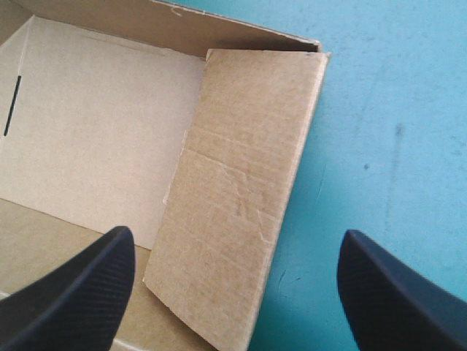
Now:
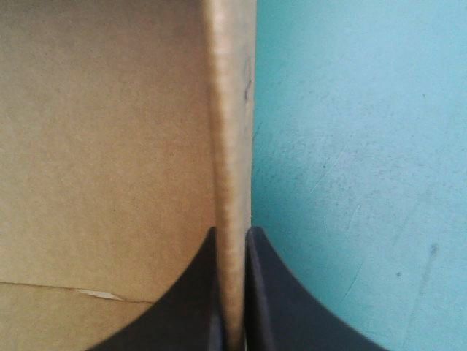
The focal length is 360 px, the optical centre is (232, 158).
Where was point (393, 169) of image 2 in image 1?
[340, 52]
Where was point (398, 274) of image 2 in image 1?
[366, 166]
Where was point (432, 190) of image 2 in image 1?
[387, 65]
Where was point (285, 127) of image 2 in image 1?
hidden
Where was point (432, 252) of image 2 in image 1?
[397, 134]
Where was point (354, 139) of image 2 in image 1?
[291, 28]
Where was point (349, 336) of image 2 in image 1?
on the gripper
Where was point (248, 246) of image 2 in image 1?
on the gripper
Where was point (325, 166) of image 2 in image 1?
hidden
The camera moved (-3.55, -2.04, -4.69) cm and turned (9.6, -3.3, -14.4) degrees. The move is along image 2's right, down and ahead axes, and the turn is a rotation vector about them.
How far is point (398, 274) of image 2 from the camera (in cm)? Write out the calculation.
Same point in image 1: (366, 166)
Lens distortion: small
Without the rotation = (366, 166) rotated by (-9.6, 3.3, 14.4) degrees = (380, 265)
Disparity in x = 380 − 398 = -18 px
Pixels from centre = 380 − 232 = 148 px
Depth = (focal length × move right − pixels from centre × move ahead) / disparity = (360 × (-3.55) − 148 × (-4.69)) / (-18) = (-1278 − (-694.12)) / (-18) = -583.88 / (-18) = 32.4 cm
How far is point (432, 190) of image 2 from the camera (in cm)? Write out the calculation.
Same point in image 1: (387, 65)
Lens distortion: small
Without the rotation = (387, 65) rotated by (-9.6, 3.3, 14.4) degrees = (420, 169)
Disparity in y = 169 − 190 = -21 px
Pixels from centre = 169 − 158 = 11 px
Depth = (focal length × move down − pixels from centre × move ahead) / disparity = (360 × (-2.04) − 11 × (-4.69)) / (-21) = (-734.4 − (-51.59)) / (-21) = -682.81 / (-21) = 32.5 cm
